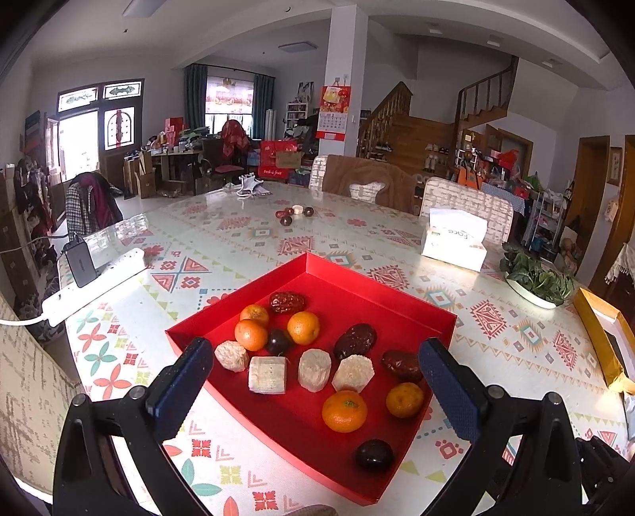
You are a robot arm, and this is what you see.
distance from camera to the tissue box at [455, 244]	0.43 m
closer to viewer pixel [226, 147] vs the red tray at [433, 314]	the red tray at [433, 314]
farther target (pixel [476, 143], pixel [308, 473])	pixel [476, 143]
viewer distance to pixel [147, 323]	0.25 m
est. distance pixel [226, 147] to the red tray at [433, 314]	3.69 m
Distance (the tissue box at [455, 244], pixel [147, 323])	0.54 m
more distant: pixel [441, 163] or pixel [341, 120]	pixel [441, 163]
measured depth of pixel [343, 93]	2.14 m
